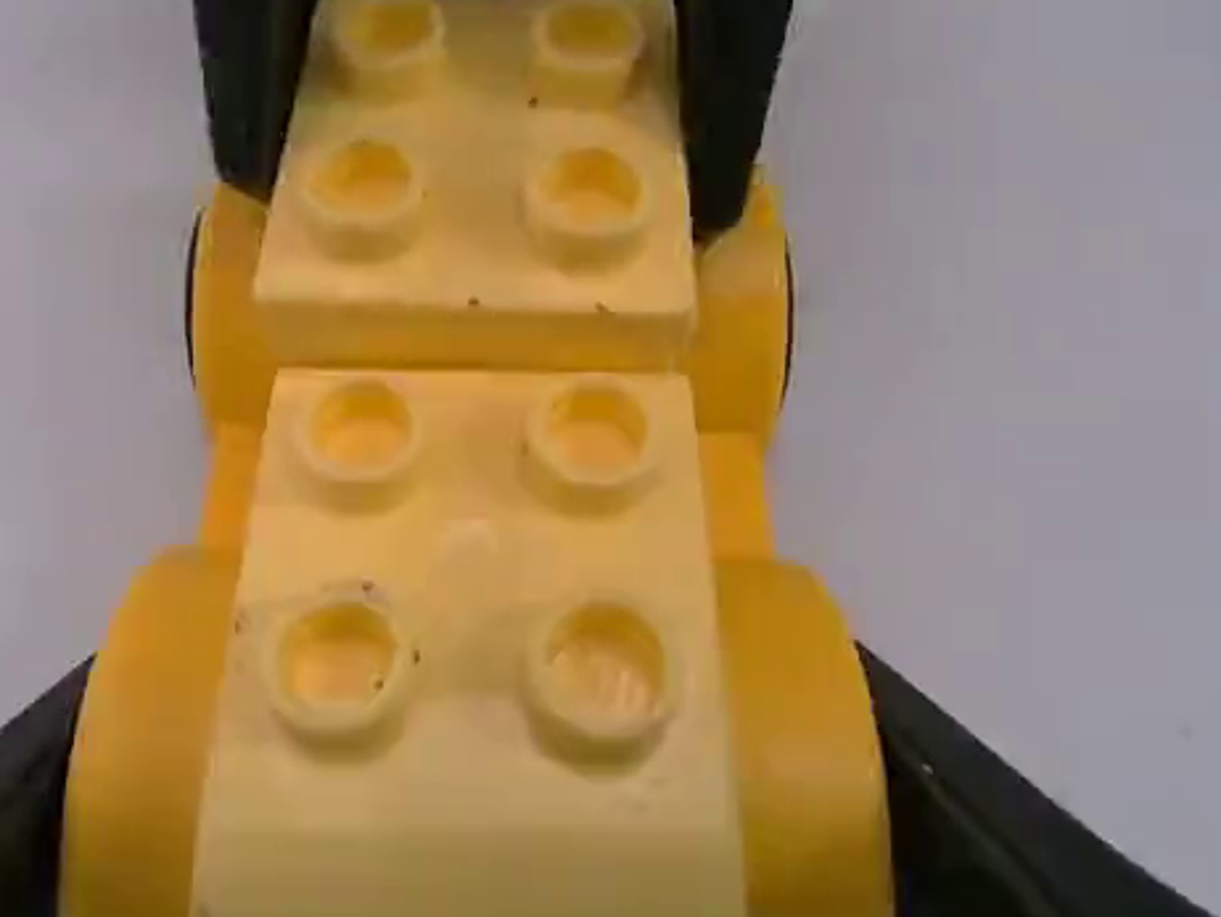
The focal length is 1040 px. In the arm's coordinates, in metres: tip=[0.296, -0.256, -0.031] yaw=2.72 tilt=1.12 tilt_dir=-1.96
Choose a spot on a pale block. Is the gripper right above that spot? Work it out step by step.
Pale block: pixel (474, 181)
Spot straight below the gripper: (474, 696)
Error right in the image ≈ 0.004 m
Error up in the image ≈ 0.026 m
Image right, in the arm's axes = (cos(yaw), sin(yaw)) = (cos(2.72), sin(2.72)) = (-0.912, 0.409)
Image up, in the arm's axes = (-sin(yaw), cos(yaw)) = (-0.409, -0.912)
Move = error right × image right + error up × image up = 0.004 × (-0.912, 0.409) + 0.026 × (-0.409, -0.912) = (-0.014, -0.022) m
New position = tip + move = (0.296, -0.256) + (-0.014, -0.022) = (0.282, -0.278) m
Distance to move = √((-0.014)² + (-0.022)²) = 0.026 m
Lined up (within 0.02 m)? 0.026 ≥ 0.02, so no
